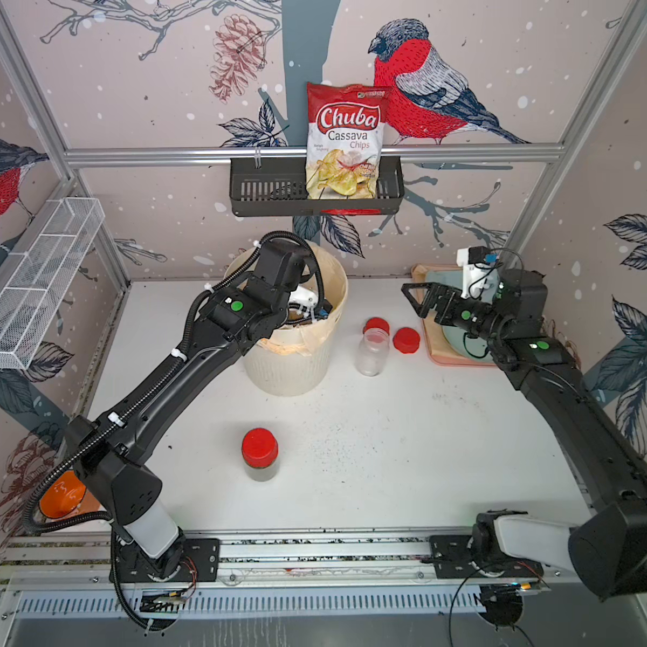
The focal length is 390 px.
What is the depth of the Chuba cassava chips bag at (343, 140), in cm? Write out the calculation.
Opposite edges: (305, 140), (381, 140)
True size ≈ 17.1 cm
Apparent size = 381 - 305 = 76 px
Distance = focal length * true size / apparent size = 390 * 17.1 / 76 = 87.8 cm
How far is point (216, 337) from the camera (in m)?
0.486
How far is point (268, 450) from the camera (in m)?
0.756
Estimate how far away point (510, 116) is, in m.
0.919
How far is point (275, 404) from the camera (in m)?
0.960
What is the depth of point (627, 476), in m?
0.422
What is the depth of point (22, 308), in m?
0.755
